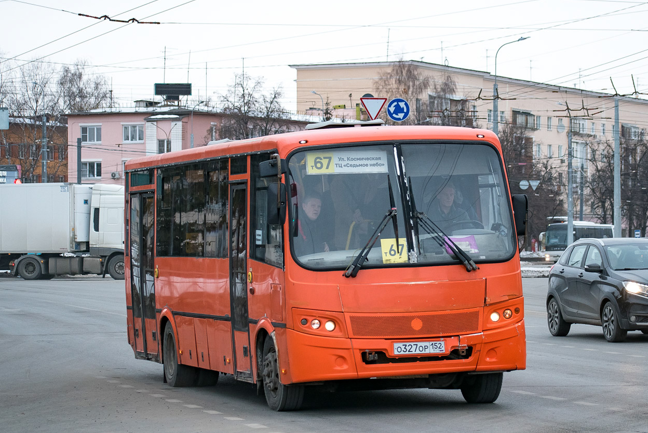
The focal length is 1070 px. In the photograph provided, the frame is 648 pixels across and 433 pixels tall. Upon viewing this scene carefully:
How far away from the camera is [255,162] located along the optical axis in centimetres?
1035

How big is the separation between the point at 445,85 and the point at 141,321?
62.7m

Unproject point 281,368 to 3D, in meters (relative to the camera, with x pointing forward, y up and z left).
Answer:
(9.43, -1.34, 0.37)

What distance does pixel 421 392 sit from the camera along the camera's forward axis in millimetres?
11460

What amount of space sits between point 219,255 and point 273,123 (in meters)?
57.5

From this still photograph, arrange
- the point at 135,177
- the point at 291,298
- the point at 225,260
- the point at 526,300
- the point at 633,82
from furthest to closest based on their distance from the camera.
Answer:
1. the point at 633,82
2. the point at 526,300
3. the point at 135,177
4. the point at 225,260
5. the point at 291,298

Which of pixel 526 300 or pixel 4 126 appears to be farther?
pixel 4 126

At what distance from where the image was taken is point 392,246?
938 cm

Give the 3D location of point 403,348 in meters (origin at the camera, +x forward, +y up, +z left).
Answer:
(9.20, -1.13, -0.68)

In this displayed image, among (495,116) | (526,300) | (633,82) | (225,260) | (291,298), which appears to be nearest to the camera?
(291,298)

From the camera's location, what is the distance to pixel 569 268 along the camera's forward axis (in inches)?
737

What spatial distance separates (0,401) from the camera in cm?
1125

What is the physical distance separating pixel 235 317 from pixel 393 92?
66108 mm

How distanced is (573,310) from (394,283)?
9792 millimetres

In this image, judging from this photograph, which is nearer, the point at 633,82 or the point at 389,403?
the point at 389,403

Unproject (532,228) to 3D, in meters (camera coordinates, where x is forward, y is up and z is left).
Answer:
(77.98, -0.85, -15.18)

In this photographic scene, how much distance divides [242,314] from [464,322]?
7.71 ft

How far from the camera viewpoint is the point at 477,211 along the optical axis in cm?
975

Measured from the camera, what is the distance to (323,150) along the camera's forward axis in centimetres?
969

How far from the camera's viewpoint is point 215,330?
11.3m

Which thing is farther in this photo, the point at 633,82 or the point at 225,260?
the point at 633,82

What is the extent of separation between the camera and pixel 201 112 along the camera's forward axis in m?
78.0

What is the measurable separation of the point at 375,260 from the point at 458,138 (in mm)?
1518
